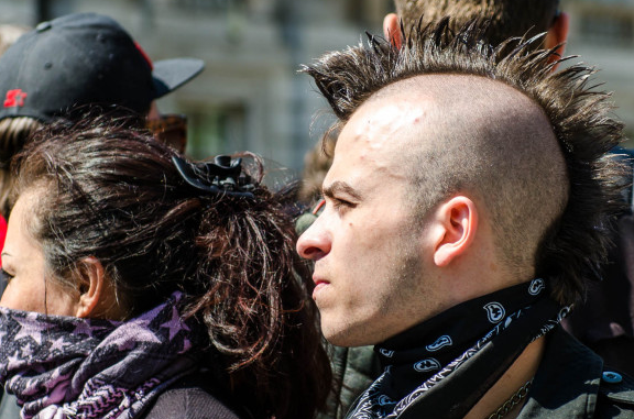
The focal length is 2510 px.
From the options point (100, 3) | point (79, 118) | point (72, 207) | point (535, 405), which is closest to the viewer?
point (535, 405)

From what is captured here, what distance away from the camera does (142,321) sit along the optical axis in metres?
4.44

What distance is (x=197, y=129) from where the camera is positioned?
3907 centimetres

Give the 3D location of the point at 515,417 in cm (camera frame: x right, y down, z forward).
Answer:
(30, 31, 374)

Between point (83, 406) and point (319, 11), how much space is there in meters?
36.3

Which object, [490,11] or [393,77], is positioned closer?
[393,77]

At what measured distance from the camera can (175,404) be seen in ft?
14.1

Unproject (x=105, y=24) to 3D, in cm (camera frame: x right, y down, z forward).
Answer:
(-50, -44, 598)

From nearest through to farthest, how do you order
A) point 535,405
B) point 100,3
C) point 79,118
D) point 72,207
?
point 535,405 < point 72,207 < point 79,118 < point 100,3

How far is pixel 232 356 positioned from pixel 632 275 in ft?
2.57

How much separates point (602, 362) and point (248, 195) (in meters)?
1.24

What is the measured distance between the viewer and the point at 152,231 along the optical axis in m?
4.55

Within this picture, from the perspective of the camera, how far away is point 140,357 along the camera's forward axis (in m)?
4.33

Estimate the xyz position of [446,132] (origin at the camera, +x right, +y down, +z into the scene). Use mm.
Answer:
(195, -116, 3780)

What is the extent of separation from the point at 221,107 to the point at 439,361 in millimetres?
35595

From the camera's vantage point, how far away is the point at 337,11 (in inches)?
1605

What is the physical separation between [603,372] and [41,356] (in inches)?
44.7

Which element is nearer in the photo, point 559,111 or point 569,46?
point 559,111

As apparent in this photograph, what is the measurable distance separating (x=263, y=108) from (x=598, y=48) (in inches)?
335

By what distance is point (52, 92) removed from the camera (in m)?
5.65

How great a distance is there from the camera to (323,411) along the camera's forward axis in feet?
15.8

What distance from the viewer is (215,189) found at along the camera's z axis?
15.5 feet
